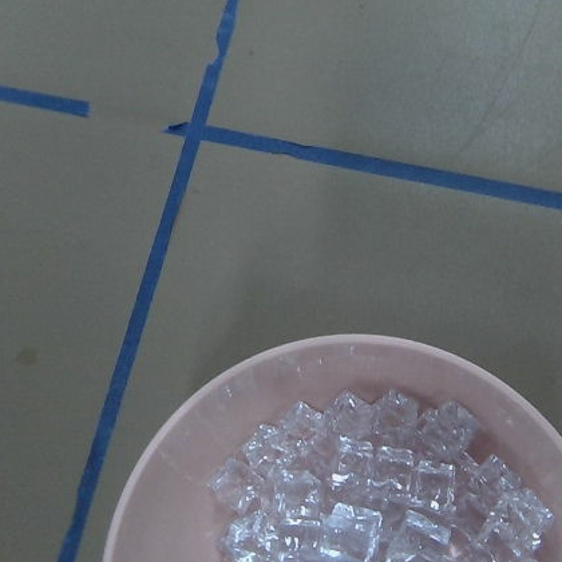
Q1. After spinning the image a half circle, would the bowl at (159, 559) lie right or left of centre?
A1. Right.

Q2. Panning which way, left or right, would be sensible if you want the bowl at (159, 559) centred in the shot?
A2. Left.

